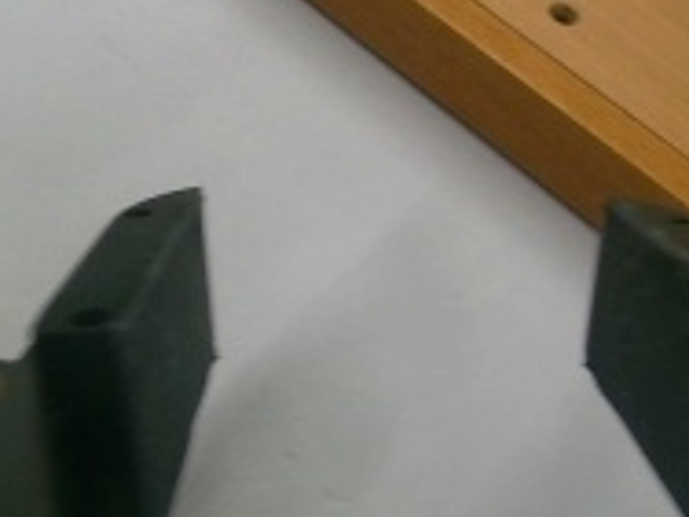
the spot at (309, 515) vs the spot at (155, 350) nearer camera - the spot at (155, 350)
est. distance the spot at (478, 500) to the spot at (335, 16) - 10.5 centimetres
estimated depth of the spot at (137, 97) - 16.0 centimetres
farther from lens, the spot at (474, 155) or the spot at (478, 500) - the spot at (474, 155)
